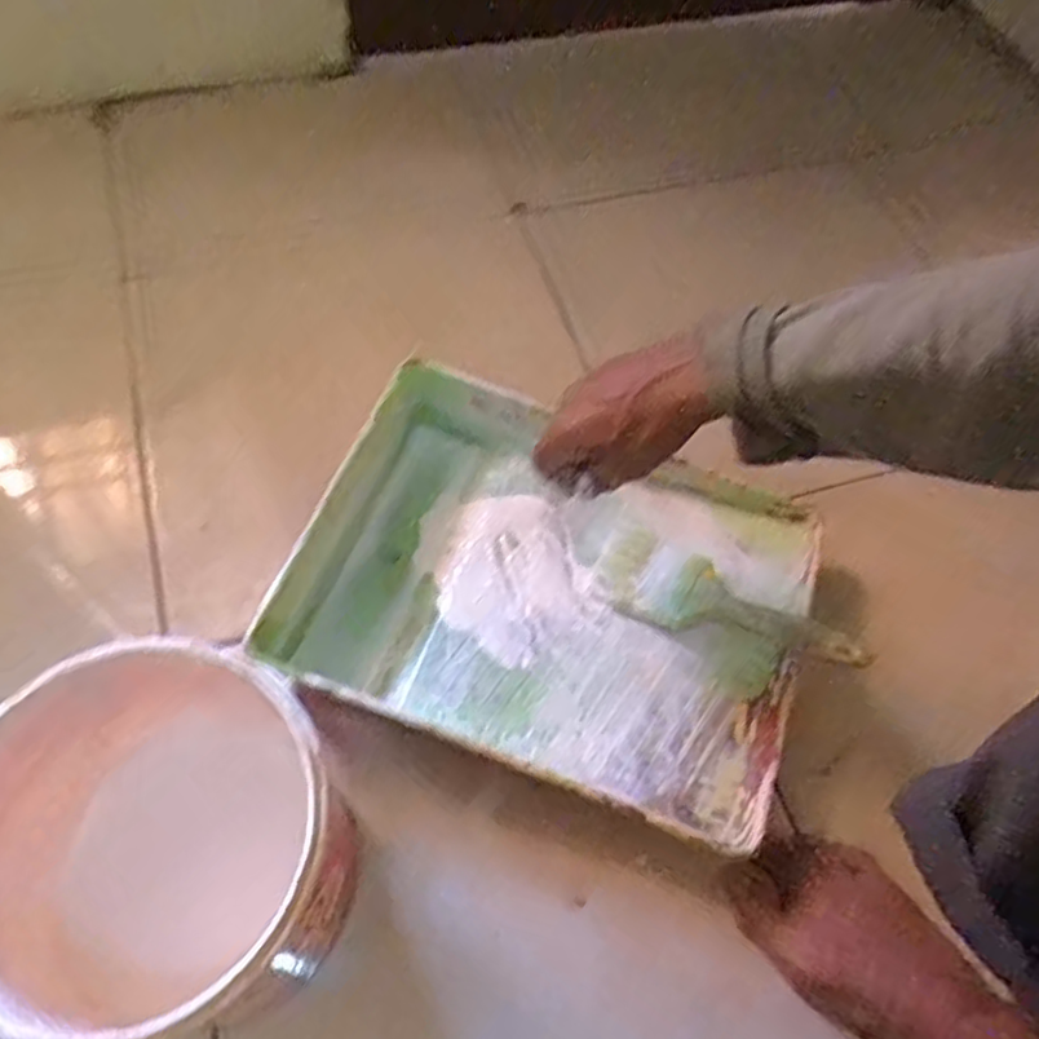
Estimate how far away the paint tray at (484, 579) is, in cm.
62.4
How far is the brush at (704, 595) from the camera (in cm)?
59.8
